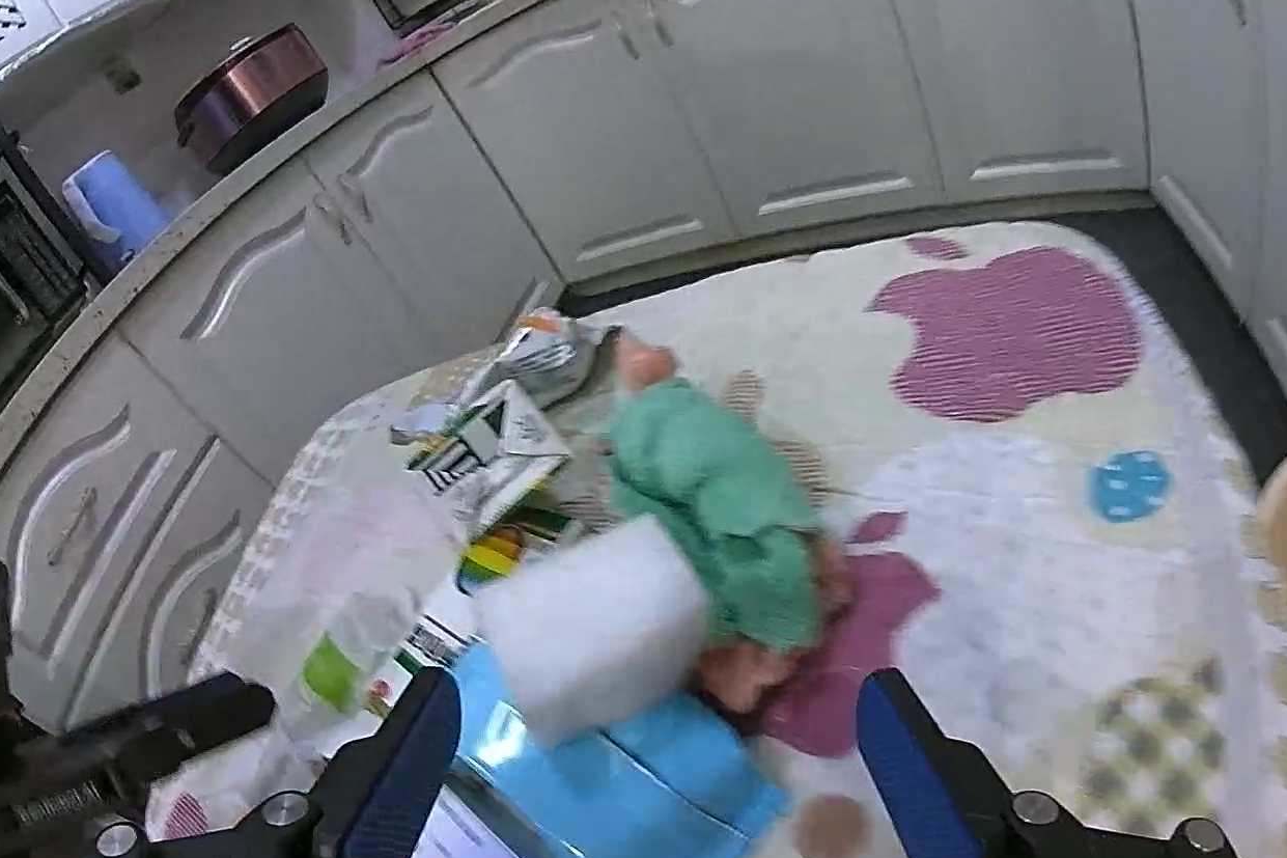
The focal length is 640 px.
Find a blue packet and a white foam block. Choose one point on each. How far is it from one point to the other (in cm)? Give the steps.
Blue packet: at (651, 808), depth ~ 16.0 cm
White foam block: at (599, 630), depth ~ 15.9 cm
Offset in the image plane ~ 5.2 cm
Depth offset = 16.0 - 15.9 = 0.1 cm
Distance = sqrt(offset in the image plane**2 + depth offset**2) = sqrt(5.2**2 + 0.1**2) = 5.2 cm
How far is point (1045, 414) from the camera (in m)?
0.21
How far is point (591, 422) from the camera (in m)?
0.32
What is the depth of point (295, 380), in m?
0.83
